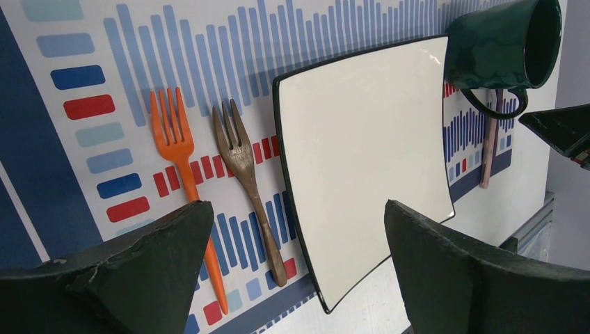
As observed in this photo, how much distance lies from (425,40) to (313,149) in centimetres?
16.4

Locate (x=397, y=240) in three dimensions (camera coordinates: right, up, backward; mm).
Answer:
(42, -30, -128)

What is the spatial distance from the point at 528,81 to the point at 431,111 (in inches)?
3.58

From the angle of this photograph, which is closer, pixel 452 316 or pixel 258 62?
pixel 452 316

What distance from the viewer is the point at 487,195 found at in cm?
48.1

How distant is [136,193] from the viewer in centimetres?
19.2

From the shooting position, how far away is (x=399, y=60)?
28.4cm

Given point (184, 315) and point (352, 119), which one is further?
point (352, 119)

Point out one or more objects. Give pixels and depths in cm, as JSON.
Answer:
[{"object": "orange fork", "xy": [174, 147], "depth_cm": 19.7}, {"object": "wooden fork", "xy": [243, 164], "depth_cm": 22.5}]

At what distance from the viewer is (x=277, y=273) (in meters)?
0.259

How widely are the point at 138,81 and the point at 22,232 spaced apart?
104 millimetres

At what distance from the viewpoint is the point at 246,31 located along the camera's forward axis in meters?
0.211

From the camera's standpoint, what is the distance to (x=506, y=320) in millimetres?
61

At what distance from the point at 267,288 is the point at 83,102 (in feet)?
0.640

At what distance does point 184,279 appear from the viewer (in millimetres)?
116

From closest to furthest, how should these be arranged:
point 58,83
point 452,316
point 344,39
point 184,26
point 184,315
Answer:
point 452,316 < point 184,315 < point 58,83 < point 184,26 < point 344,39

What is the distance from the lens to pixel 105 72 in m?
0.170

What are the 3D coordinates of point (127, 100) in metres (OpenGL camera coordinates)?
(-0.103, 0.042, -0.179)
